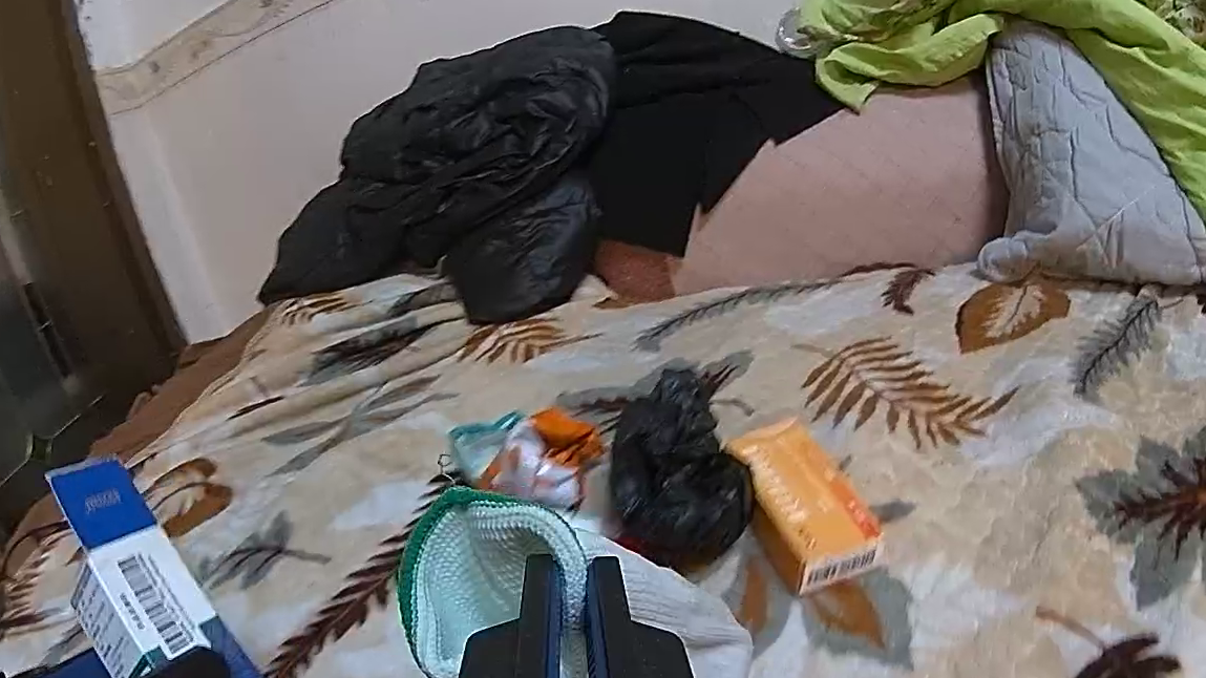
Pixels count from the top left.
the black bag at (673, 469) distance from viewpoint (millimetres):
303
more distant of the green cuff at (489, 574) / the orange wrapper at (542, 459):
orange wrapper
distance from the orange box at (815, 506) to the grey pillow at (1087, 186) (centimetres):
45.1
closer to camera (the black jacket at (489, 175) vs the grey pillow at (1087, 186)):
grey pillow
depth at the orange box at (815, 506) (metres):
0.291
